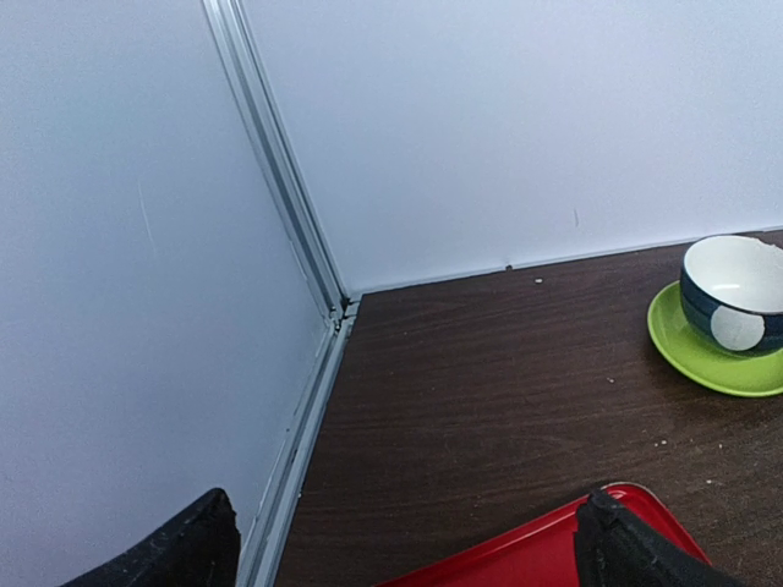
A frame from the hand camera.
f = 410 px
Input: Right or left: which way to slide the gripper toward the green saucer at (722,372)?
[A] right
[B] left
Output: [A]
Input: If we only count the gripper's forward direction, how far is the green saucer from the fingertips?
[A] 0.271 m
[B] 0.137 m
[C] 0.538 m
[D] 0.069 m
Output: [B]
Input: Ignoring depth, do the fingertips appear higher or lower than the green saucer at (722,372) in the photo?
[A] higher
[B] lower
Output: [B]
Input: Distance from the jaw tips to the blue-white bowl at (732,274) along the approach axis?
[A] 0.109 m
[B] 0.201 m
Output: [B]
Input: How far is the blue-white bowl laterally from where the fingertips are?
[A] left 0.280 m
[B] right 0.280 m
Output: [B]
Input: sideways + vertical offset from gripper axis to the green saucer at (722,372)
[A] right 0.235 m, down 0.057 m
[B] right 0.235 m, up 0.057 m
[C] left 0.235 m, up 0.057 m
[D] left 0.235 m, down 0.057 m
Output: [A]
